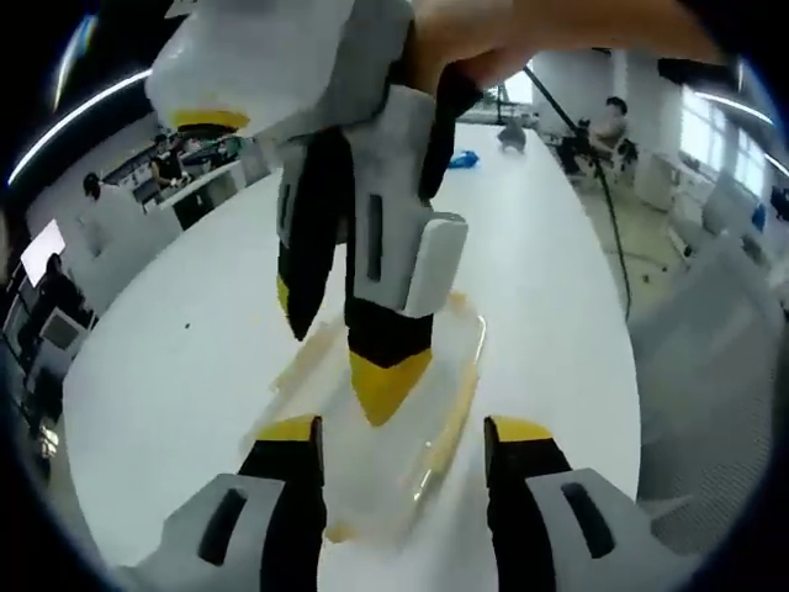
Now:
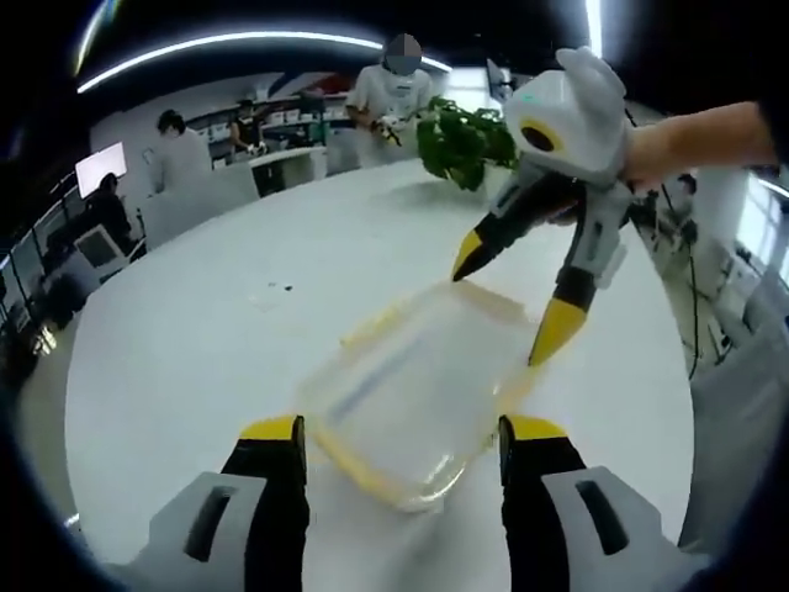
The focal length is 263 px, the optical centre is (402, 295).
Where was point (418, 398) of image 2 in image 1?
[267, 405]
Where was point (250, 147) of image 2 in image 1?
[173, 181]
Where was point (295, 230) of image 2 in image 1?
[197, 264]
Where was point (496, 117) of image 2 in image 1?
hidden
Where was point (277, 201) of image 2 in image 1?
[189, 236]
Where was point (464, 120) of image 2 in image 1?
hidden
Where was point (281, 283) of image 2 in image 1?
[183, 321]
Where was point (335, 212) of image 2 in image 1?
[231, 234]
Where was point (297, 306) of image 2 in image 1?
[193, 340]
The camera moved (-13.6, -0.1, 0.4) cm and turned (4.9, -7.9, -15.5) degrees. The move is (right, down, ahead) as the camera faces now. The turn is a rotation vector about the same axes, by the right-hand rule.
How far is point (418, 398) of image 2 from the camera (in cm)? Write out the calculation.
Match in image 1: (267, 405)
Lens distortion: too large to triangulate
Depth ~ 21.1 cm
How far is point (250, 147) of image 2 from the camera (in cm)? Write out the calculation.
Match in image 1: (173, 181)
Lens distortion: too large to triangulate
Depth ~ 277.3 cm
